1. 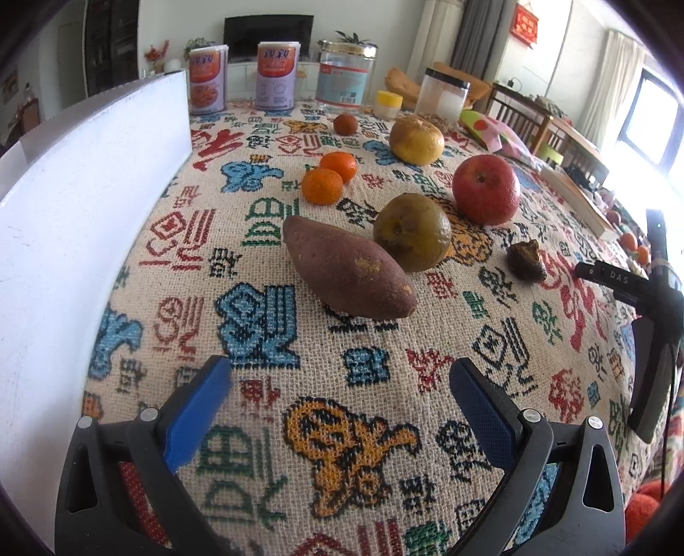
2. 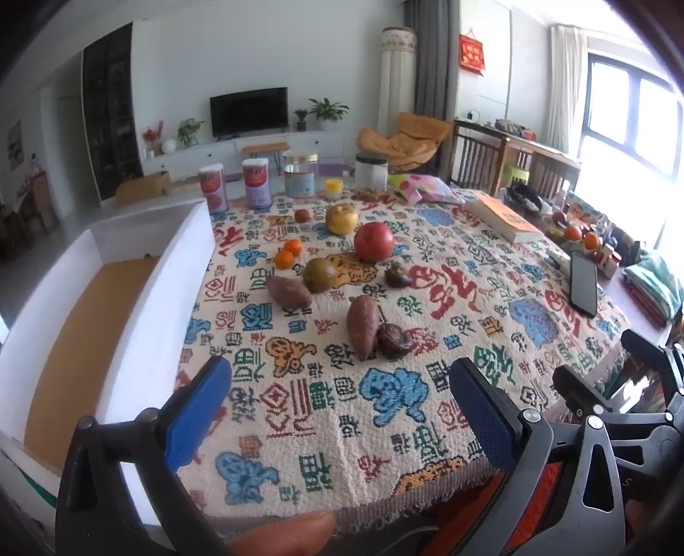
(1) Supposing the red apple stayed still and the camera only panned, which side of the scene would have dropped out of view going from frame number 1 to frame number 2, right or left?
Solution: left
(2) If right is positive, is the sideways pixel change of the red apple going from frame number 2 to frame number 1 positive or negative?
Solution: positive
